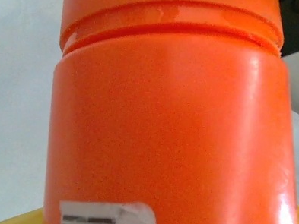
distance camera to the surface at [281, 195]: 0.053 m
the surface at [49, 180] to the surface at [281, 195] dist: 0.043 m
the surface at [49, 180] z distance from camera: 0.059 m
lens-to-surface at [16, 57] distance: 0.449 m
